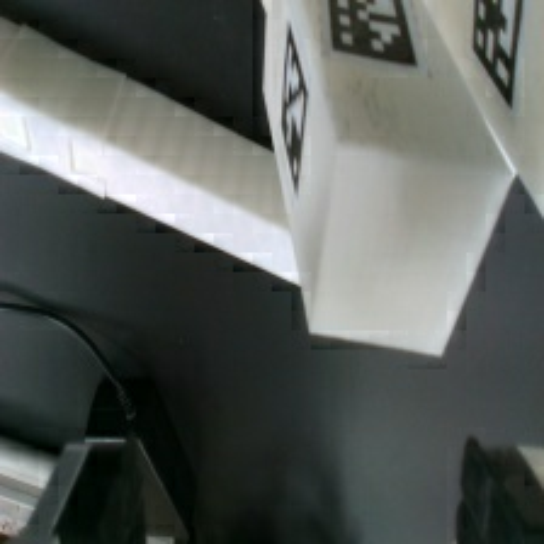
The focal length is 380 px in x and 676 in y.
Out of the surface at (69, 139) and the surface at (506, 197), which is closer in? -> The surface at (69, 139).
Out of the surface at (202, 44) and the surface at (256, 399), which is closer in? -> The surface at (202, 44).
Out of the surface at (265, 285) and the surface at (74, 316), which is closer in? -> The surface at (265, 285).
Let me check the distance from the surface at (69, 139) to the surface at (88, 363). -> 17.5 cm.
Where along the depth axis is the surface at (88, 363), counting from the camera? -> 32.1 cm.
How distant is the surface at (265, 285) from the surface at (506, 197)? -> 14.2 cm.
